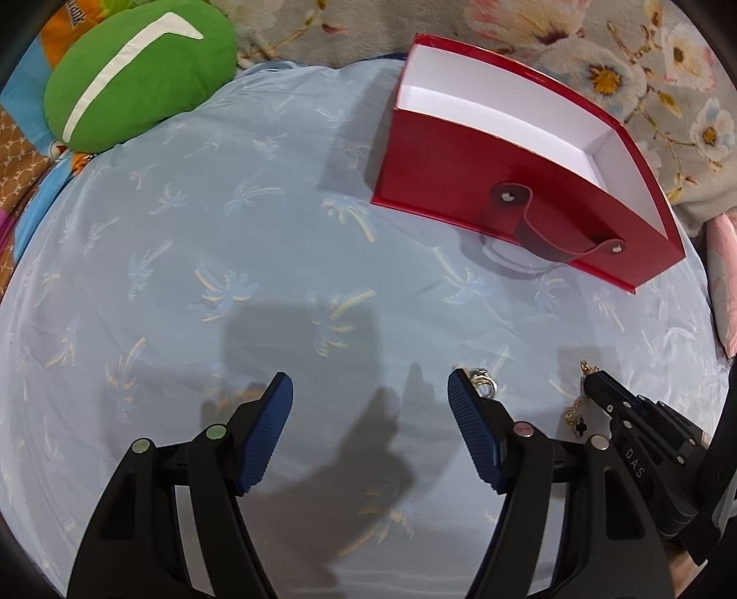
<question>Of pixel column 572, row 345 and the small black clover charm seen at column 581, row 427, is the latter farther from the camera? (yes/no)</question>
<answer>no</answer>
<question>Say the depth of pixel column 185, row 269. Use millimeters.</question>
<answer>177</answer>
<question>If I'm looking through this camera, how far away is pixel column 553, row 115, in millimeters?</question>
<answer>282</answer>
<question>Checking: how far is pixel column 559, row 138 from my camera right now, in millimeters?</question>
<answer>312</answer>
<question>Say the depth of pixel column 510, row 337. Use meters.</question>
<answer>0.181</answer>
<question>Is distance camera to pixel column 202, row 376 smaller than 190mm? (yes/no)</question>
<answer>yes</answer>
